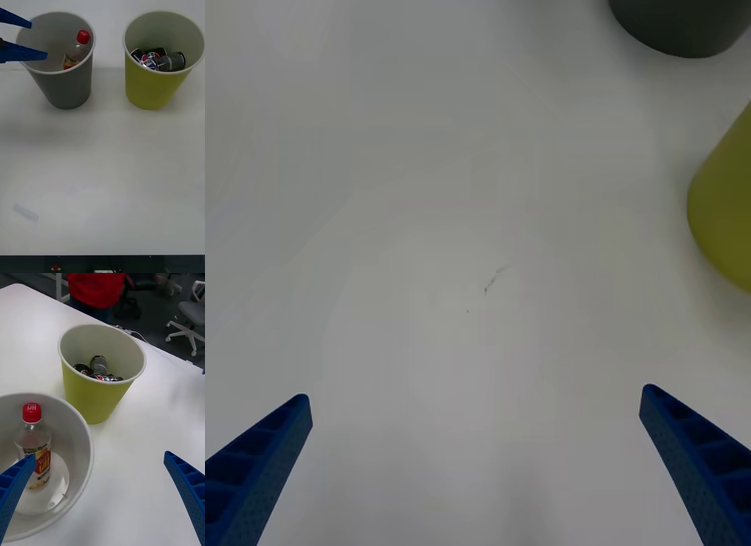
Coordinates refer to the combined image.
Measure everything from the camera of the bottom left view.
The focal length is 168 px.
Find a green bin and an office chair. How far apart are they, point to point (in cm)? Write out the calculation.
Green bin: at (94, 396), depth ≈ 38.0 cm
Office chair: at (190, 316), depth ≈ 208.0 cm
Offset in the image plane ≈ 161.4 cm
Depth offset = 208.0 - 38.0 = 170.0 cm
Total distance = sqrt(offset in the image plane^2 + depth offset^2) = sqrt(161.4^2 + 170.0^2) = 234.4 cm
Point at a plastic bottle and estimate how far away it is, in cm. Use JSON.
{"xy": [33, 444], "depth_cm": 29.8}
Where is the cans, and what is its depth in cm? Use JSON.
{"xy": [98, 370], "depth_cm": 45.6}
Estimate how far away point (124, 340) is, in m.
0.449
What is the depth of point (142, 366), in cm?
38.2
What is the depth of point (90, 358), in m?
0.507
